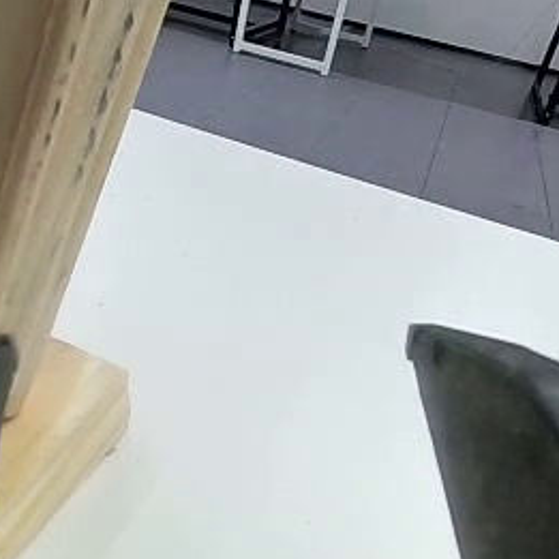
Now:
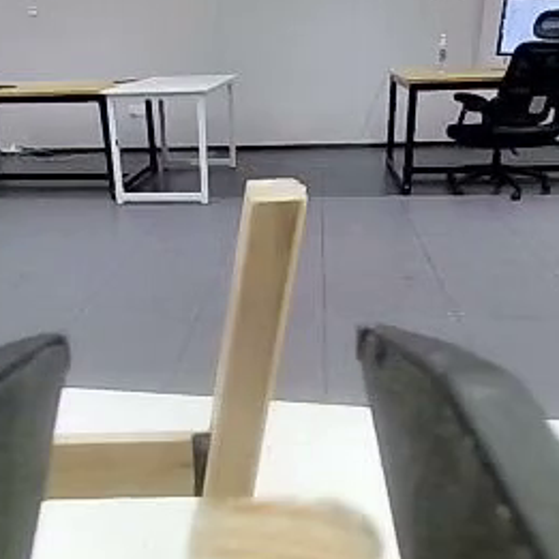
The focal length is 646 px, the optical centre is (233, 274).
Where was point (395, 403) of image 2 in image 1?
on the gripper
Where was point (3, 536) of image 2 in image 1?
on the gripper
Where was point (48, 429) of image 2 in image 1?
on the gripper
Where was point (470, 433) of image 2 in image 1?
on the gripper
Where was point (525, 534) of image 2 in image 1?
on the gripper
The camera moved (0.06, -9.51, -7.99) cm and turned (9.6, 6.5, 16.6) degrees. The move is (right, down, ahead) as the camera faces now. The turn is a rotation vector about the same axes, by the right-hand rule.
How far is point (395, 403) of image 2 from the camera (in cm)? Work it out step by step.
Same point in image 1: it moves with the camera, so can't triangulate
Estimated depth ≈ 8.8 cm
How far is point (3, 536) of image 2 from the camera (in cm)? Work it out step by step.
Same point in image 1: it moves with the camera, so can't triangulate
Estimated depth ≈ 7.9 cm
